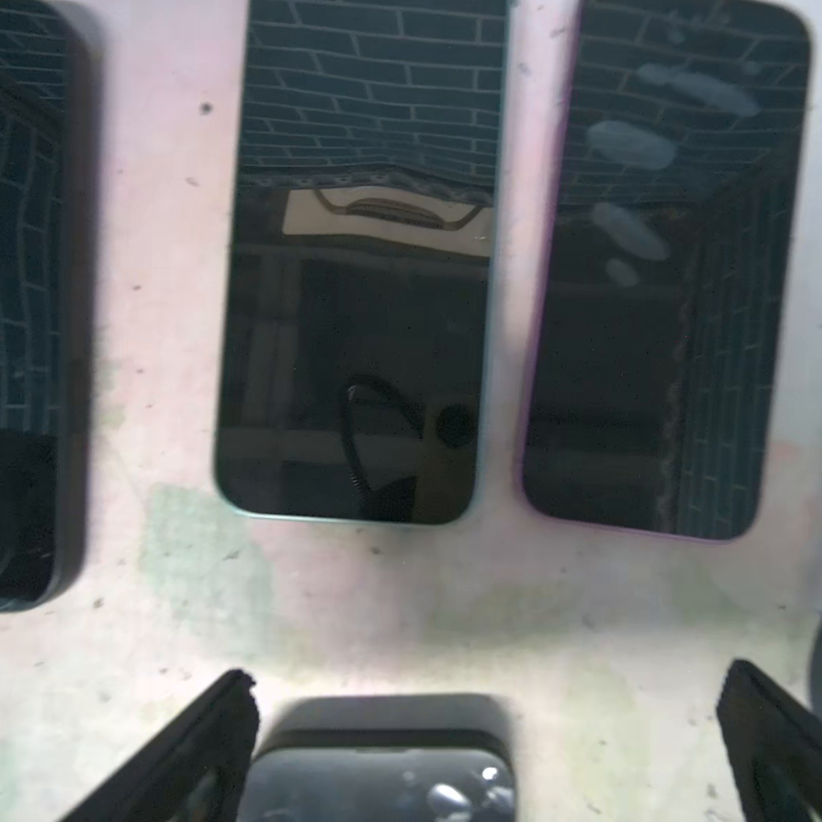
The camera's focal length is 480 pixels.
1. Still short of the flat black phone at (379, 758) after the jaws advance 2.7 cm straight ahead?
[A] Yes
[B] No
[B] No
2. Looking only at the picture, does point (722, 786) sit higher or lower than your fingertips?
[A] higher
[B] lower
[B] lower
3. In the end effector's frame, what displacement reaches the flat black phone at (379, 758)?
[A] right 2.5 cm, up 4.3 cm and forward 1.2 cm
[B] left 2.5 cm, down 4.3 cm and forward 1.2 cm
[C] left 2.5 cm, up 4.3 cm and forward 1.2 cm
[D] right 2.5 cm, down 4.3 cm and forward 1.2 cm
[B] left 2.5 cm, down 4.3 cm and forward 1.2 cm
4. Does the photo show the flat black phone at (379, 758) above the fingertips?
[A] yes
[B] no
[B] no
